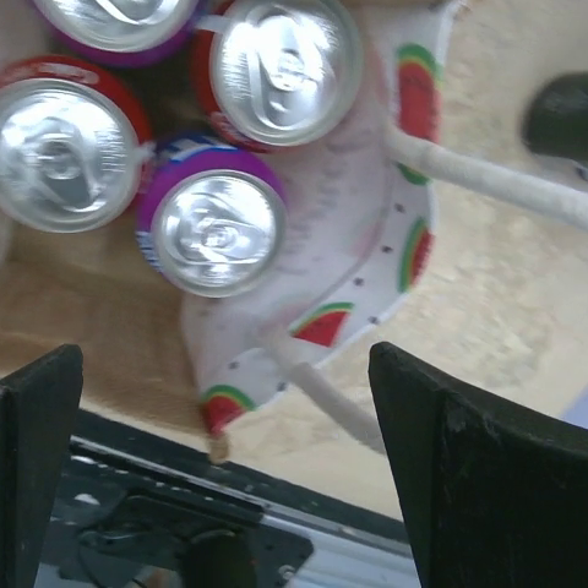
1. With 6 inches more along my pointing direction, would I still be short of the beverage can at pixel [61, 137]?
No
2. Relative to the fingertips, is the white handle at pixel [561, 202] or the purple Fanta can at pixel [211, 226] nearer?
The purple Fanta can
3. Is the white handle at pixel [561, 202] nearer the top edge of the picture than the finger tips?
Yes
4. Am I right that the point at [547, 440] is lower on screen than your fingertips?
Yes
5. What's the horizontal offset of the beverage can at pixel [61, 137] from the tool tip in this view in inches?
2.2 inches to the left
